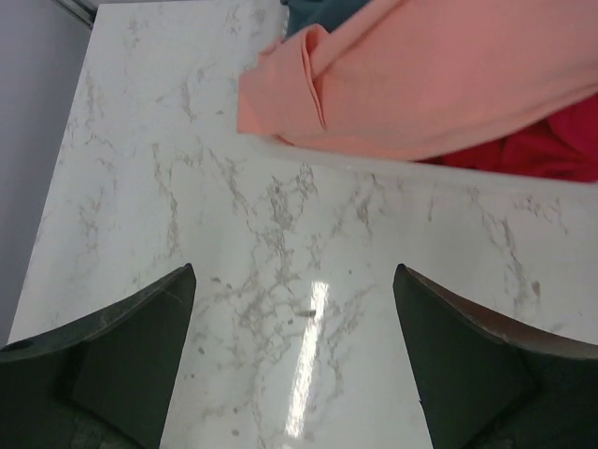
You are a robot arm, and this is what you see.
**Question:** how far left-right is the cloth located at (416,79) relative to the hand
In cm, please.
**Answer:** It comes to 8.4 cm right.

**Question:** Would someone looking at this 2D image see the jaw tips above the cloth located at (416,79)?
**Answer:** No.

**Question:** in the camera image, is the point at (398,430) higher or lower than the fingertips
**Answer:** In the camera image, the point at (398,430) appears lower than the fingertips.

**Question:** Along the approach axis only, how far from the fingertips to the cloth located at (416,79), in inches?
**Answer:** Around 6.1 in forward.

